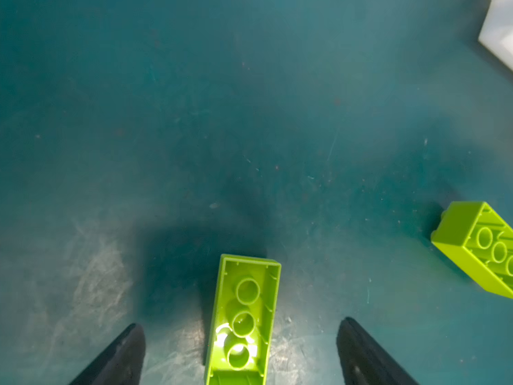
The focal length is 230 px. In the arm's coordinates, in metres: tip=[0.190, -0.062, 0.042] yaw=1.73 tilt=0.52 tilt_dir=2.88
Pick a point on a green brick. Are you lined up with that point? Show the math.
Green brick: pixel (247, 280)
Where the gripper would land: (223, 306)
Gap right in the picture ≈ 0.011 m
Gap up in the picture ≈ 0.013 m
Picture right, in the arm's axes = (cos(yaw), sin(yaw)) = (cos(1.73), sin(1.73)) = (-0.159, 0.987)
Picture up, in the arm's axes = (-sin(yaw), cos(yaw)) = (-0.987, -0.159)
Move = gap right × picture right + gap up × picture up = 0.011 × (-0.159, 0.987) + 0.013 × (-0.987, -0.159) = (-0.015, 0.009) m
Target = tip + move = (0.190, -0.062) + (-0.015, 0.009) = (0.175, -0.053) m
Distance to move = √((-0.015)² + 0.009²) = 0.017 m
Lined up (within 0.02 m)? 0.017 < 0.02, so yes
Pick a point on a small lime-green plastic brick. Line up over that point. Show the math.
Small lime-green plastic brick: pixel (475, 238)
Where the gripper would land: (223, 306)
Gap right in the picture ≈ 0.156 m
Gap up in the picture ≈ 0.030 m
Picture right, in the arm's axes = (cos(yaw), sin(yaw)) = (cos(1.73), sin(1.73)) = (-0.159, 0.987)
Picture up, in the arm's axes = (-sin(yaw), cos(yaw)) = (-0.987, -0.159)
Move = gap right × picture right + gap up × picture up = 0.156 × (-0.159, 0.987) + 0.030 × (-0.987, -0.159) = (-0.054, 0.149) m
Target = tip + move = (0.190, -0.062) + (-0.054, 0.149) = (0.136, 0.087) m
Distance to move = √((-0.054)² + 0.149²) = 0.158 m
Lined up to begin with (within 0.02 m)? 0.158 ≥ 0.02, so no
